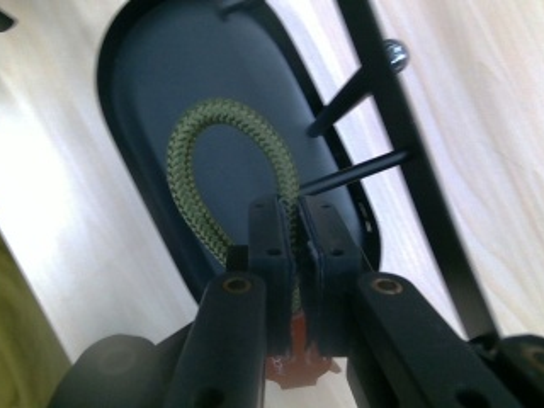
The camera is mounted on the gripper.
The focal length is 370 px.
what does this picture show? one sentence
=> A gripper's view of a green braided cord loop held between its jaws, above a black oval tray and next to a black pegged frame.
How far from the camera would you say point <167, 36> is (cm)?
=> 29.4 centimeters
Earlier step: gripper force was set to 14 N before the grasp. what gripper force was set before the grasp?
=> 14 N
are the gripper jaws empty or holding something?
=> holding something
What's the z-distance of the peg at <352, 174> from the camera (cm)?
=> 10.9 centimeters
From the camera, how far is point <437, 235> (cm)?
=> 12.5 centimeters
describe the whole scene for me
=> A dark gripper is holding a loop of green braided cord over a black oval tray on a pale wood-look surface. A black frame with pegs sticking out runs along the right side, and a reddish-orange piece shows beneath the gripper. There's something olive-yellow at the left edge.
